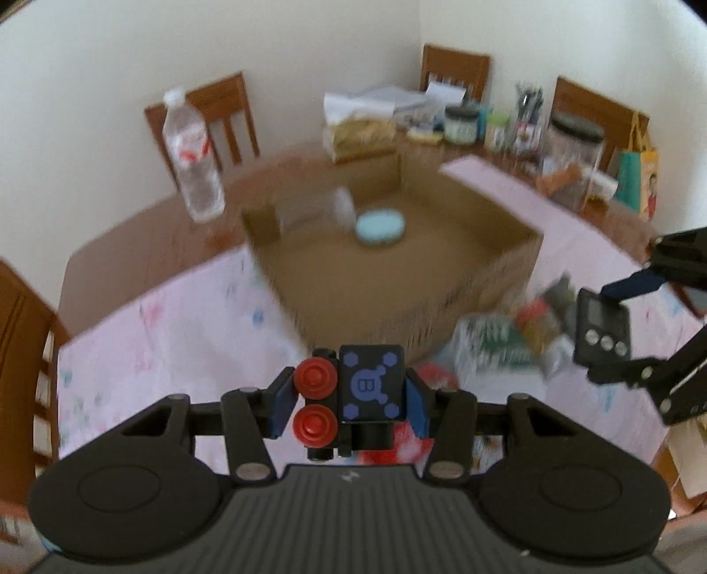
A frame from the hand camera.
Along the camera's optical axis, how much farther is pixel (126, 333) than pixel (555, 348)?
9.9 cm
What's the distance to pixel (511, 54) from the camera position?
92.4 cm
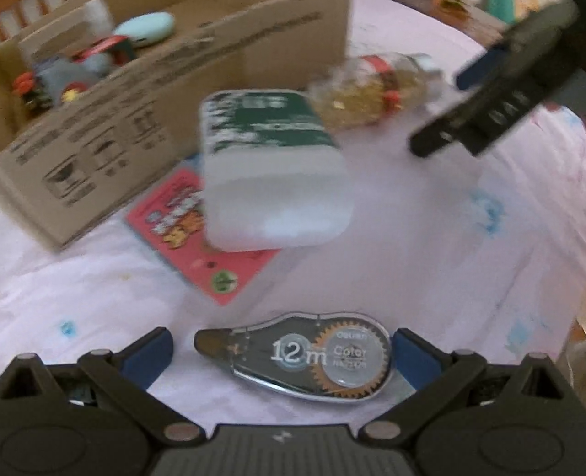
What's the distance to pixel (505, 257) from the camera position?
17.3 cm
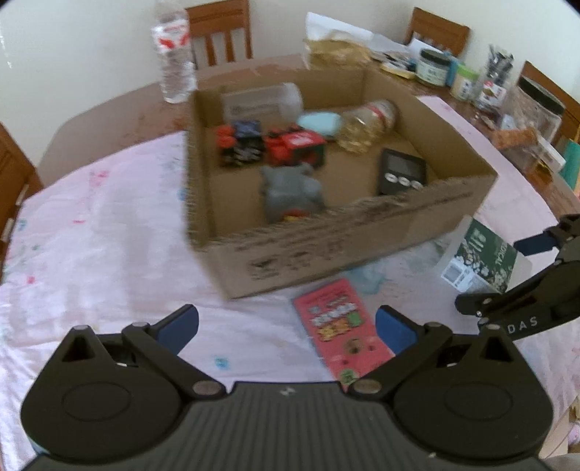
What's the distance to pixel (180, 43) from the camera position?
33.1 cm
